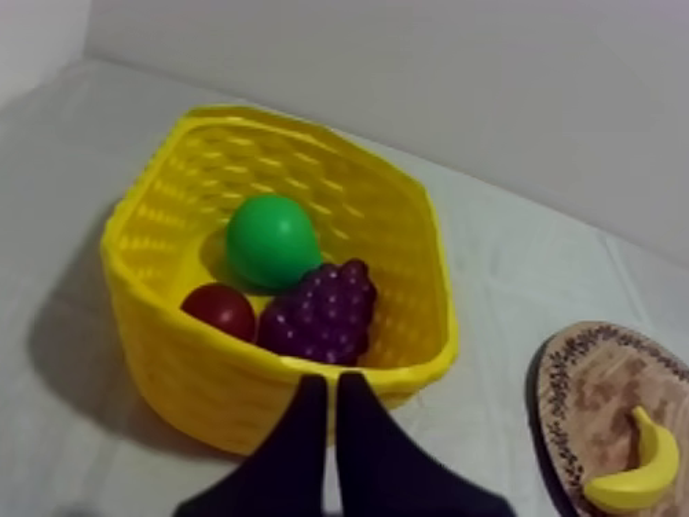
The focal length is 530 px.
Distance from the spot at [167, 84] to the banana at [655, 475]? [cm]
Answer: About 68.7cm.
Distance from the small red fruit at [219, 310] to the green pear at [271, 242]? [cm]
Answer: About 7.2cm.
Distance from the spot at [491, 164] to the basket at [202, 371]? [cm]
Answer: About 53.4cm.
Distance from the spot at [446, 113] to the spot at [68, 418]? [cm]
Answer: About 53.8cm.
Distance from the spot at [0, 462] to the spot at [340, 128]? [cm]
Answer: About 54.4cm.
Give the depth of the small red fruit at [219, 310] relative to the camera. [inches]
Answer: About 11.9in.
